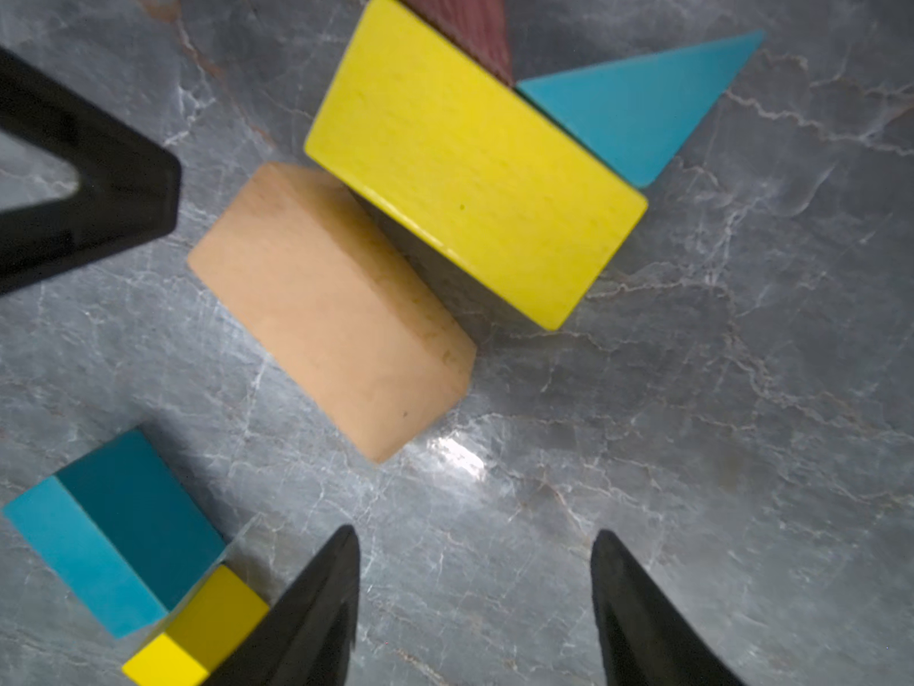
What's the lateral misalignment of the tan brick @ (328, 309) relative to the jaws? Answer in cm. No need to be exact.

Left by 3 centimetres

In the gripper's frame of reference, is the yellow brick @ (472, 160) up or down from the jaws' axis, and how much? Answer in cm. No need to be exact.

Up by 8 centimetres

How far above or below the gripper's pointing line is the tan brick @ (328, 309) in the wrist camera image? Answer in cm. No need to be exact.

Up by 6 centimetres

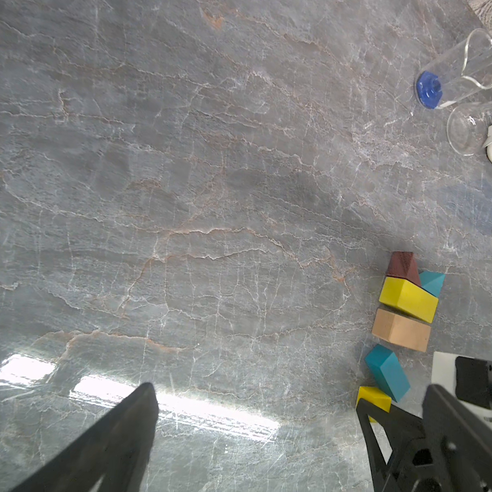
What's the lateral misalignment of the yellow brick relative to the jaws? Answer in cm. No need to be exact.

Right by 13 centimetres

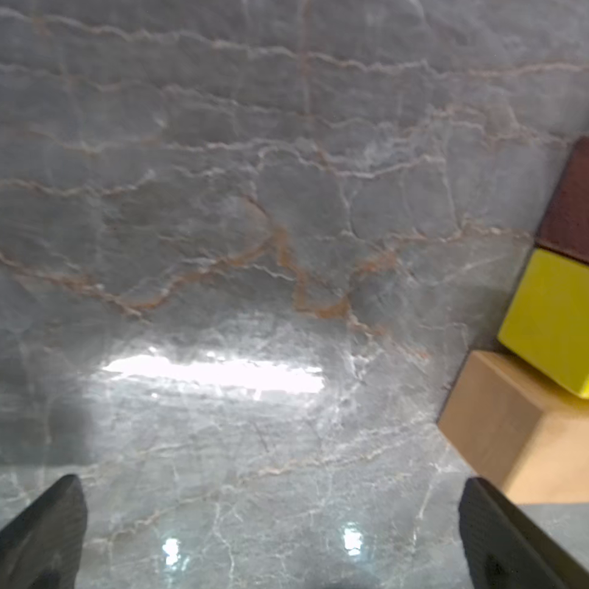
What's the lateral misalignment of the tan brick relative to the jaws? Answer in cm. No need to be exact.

Right by 7 centimetres

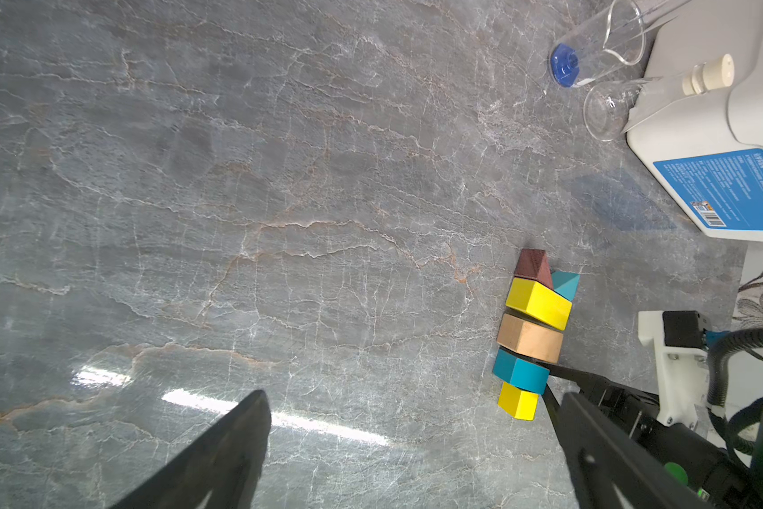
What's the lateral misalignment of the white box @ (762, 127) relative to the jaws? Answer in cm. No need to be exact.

Right by 34 centimetres

